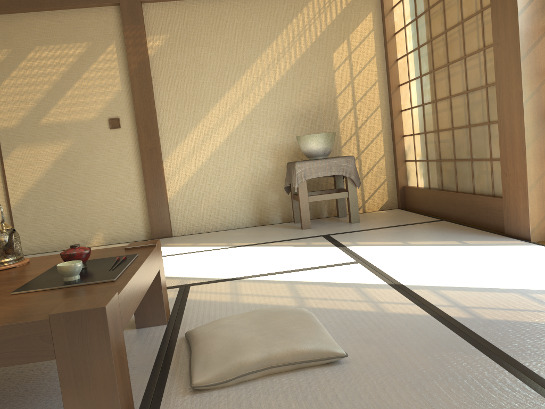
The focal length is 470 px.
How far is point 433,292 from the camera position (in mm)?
2037

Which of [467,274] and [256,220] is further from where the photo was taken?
[256,220]

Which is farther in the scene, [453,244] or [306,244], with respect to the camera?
[306,244]

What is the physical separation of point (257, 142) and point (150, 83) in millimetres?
1149

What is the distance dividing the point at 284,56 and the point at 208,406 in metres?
3.90

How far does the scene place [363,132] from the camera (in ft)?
15.7

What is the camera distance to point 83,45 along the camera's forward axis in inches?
174

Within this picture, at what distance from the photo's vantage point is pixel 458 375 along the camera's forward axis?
1305 millimetres

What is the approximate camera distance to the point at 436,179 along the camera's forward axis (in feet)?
13.6

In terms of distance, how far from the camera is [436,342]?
5.03ft

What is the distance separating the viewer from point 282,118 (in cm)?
467

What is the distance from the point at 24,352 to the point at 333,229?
3.08 m

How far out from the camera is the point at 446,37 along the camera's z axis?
3657 mm

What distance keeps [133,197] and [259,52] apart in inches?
73.4

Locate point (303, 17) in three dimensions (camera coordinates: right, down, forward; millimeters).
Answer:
(299, -1828, 4611)

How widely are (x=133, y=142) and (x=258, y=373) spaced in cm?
356

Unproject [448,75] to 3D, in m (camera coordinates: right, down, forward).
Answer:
(1.38, -1.01, 3.69)

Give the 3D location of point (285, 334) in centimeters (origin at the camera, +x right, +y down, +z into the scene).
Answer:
(4, 42, 153)

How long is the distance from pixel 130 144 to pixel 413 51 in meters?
2.78

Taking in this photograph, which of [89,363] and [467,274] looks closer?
[89,363]

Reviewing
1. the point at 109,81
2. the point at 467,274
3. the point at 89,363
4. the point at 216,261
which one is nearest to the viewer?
the point at 89,363

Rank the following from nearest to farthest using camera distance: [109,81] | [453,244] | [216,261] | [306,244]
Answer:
1. [453,244]
2. [216,261]
3. [306,244]
4. [109,81]

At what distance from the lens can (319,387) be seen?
4.34 feet
